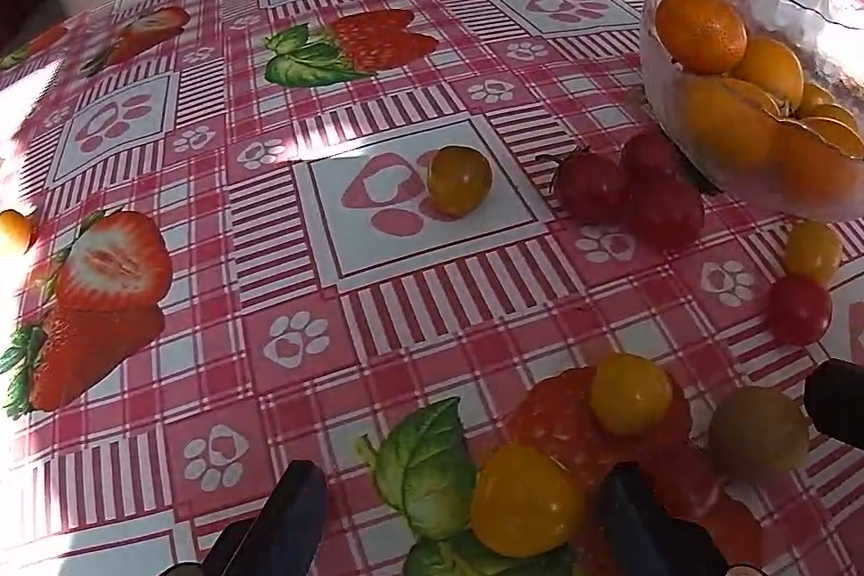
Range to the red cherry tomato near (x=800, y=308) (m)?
0.132 meters
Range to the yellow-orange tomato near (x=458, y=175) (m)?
0.163 meters
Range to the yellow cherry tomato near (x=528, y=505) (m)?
0.106 meters
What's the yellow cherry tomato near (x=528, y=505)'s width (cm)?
2.4 centimeters
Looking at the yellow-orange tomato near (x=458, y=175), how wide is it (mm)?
20 millimeters
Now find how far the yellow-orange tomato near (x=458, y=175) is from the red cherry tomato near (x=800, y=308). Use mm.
108 millimeters
